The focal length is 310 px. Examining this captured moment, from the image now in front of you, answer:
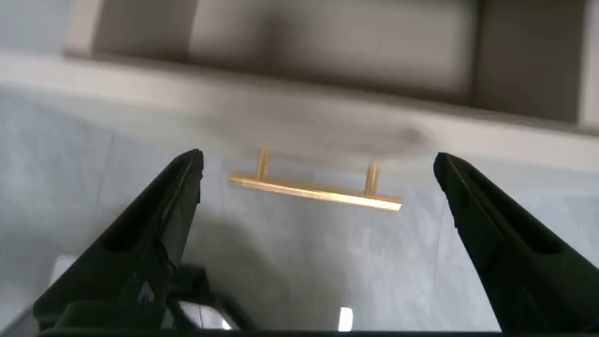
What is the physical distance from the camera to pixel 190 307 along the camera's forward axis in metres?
0.474

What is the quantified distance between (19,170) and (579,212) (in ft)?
4.261

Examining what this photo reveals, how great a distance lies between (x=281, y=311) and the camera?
0.703 metres

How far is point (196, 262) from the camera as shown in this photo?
0.708 m

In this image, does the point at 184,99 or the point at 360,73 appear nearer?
the point at 184,99

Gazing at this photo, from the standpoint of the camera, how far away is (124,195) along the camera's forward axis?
72.1cm

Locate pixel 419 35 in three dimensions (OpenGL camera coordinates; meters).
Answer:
(0.137, 0.149, -0.342)

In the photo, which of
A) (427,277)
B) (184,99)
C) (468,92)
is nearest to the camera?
(184,99)

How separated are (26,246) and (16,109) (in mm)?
330

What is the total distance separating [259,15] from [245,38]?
0.106 ft

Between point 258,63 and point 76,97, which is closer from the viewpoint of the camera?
point 76,97

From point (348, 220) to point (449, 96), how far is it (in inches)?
16.36

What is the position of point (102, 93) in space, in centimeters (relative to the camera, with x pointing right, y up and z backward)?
(-11.3, 4.3, -17.7)

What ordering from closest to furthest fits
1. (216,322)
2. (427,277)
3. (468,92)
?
(468,92)
(216,322)
(427,277)

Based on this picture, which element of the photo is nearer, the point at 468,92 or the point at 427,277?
the point at 468,92

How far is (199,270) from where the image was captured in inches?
27.59

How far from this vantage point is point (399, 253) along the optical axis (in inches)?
27.24

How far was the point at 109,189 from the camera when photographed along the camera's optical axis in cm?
72.3

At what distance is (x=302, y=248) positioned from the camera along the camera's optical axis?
70.2cm

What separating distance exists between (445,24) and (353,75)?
0.118 meters

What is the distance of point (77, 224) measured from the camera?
0.717 meters

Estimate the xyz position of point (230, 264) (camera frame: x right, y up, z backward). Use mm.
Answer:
(-154, -224, -708)

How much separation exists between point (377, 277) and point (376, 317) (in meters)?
0.090
